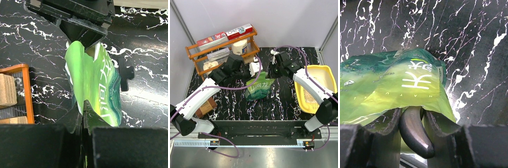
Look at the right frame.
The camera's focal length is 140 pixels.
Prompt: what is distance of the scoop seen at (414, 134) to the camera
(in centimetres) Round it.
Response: 9 centimetres

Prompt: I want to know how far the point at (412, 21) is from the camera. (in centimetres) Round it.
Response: 31 centimetres

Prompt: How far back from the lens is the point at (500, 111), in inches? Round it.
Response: 12 inches

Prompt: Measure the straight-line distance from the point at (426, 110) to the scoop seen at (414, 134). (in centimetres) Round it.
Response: 3 centimetres

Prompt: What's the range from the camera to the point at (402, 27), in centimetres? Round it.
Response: 32 centimetres

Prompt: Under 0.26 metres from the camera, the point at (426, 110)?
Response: yes

